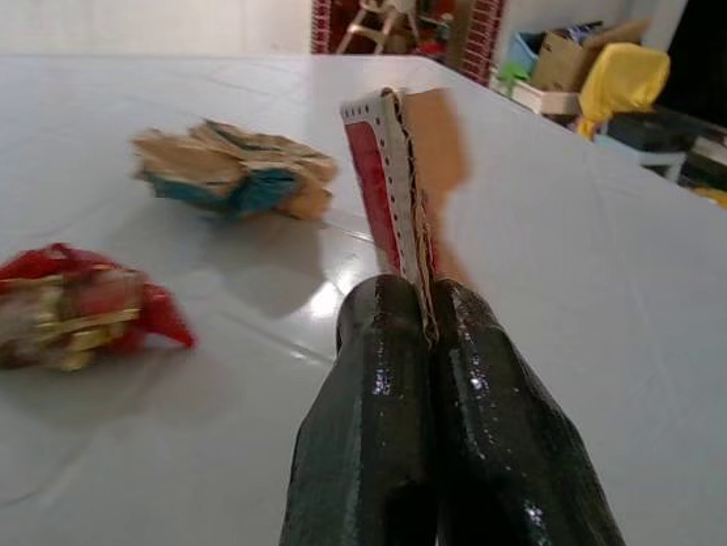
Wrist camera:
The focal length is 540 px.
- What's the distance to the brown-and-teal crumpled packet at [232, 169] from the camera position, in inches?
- Approximately 12.3 in.
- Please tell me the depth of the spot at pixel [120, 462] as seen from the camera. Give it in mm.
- Depth: 188 mm.
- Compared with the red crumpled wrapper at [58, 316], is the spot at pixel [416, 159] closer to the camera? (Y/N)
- Y
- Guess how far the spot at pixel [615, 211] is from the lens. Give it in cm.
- About 41.3 cm from the camera.
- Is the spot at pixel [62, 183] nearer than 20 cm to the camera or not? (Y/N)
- N
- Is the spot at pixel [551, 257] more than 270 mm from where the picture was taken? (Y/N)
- Y
